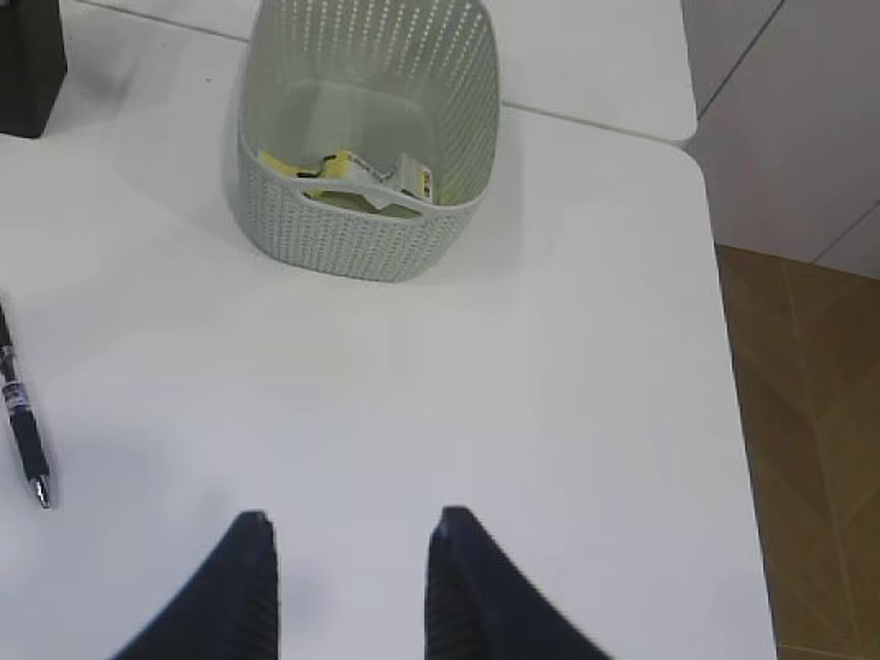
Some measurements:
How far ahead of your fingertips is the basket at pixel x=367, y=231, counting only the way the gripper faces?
It's 35.1cm.
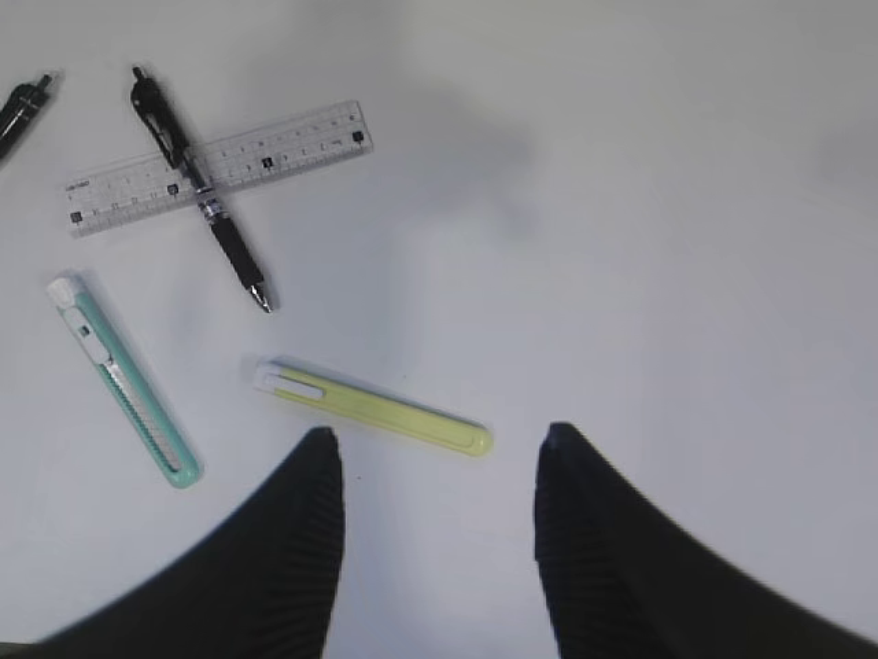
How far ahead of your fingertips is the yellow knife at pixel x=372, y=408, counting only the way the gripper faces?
It's 19.9cm.
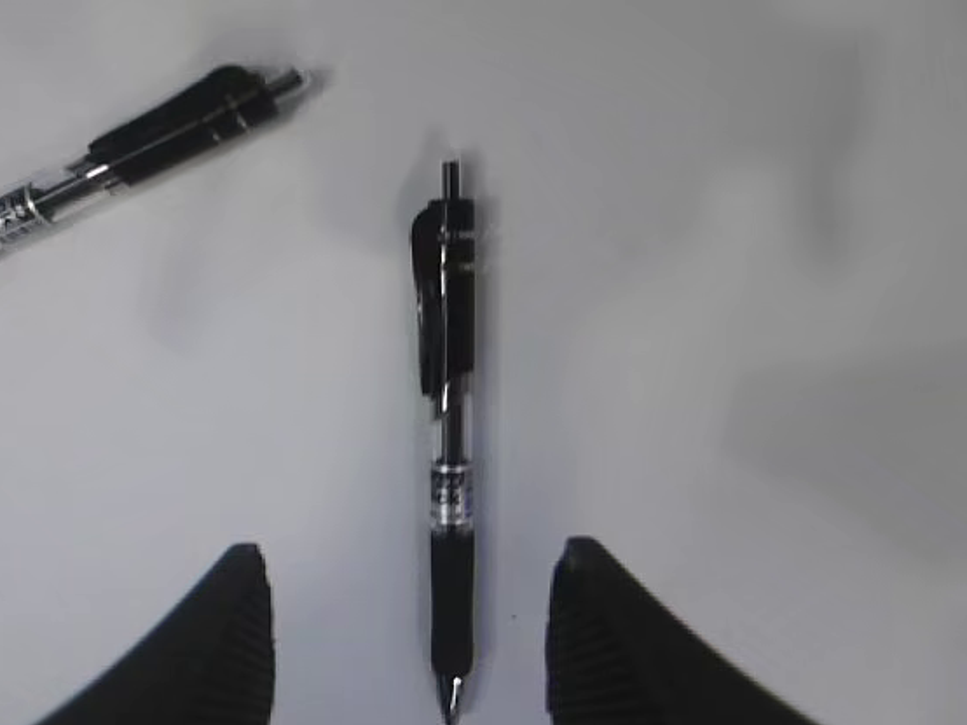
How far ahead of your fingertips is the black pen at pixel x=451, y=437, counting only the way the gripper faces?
It's 9.2cm.
